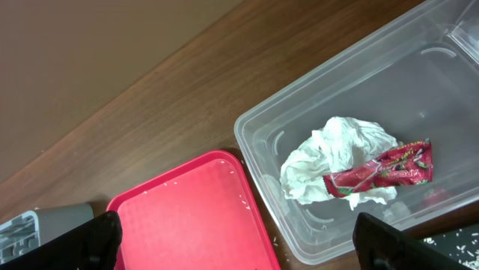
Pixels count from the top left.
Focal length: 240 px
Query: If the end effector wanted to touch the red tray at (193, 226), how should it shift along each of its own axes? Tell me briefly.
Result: 7.6 cm left, 24.2 cm down and 23.8 cm forward, gripper frame.
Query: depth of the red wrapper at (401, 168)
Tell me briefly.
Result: About 29.2 cm.
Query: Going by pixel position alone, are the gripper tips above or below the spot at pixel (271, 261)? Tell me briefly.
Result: The gripper tips appear above the spot at pixel (271, 261) in the photo.
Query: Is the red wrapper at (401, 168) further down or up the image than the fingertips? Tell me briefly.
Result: The red wrapper at (401, 168) is further up in the image.
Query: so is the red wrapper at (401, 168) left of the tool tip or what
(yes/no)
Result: no
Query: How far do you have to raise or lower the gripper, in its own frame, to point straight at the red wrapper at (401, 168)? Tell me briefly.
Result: It's 8.8 cm down.
